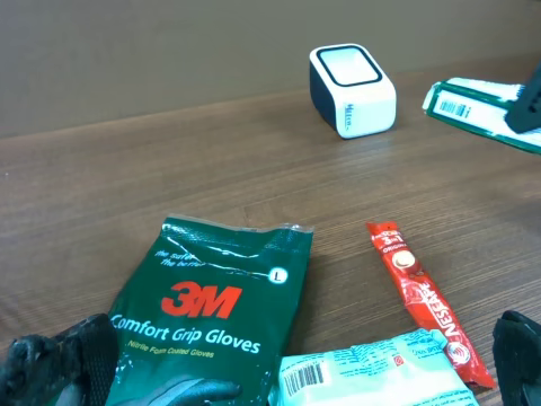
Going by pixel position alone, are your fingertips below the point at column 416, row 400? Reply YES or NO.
NO.
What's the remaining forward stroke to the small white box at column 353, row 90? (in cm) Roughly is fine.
Estimated 41 centimetres.
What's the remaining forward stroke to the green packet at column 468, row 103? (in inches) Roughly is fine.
Roughly 8 inches.
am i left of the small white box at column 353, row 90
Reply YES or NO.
YES
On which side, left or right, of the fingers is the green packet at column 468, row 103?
Hmm, right.
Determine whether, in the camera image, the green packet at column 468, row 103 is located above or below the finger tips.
In the camera image, the green packet at column 468, row 103 is above the finger tips.
